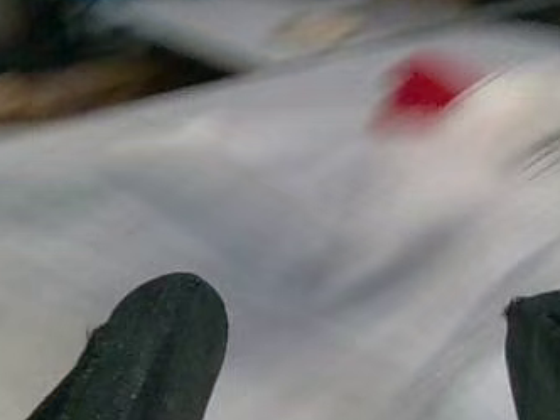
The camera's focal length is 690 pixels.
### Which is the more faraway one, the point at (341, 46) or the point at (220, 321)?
the point at (341, 46)

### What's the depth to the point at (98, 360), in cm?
7.4 cm

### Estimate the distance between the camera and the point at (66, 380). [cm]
7.3 cm

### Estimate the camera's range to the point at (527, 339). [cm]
9.2 cm

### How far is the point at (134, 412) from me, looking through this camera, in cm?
6.6 cm

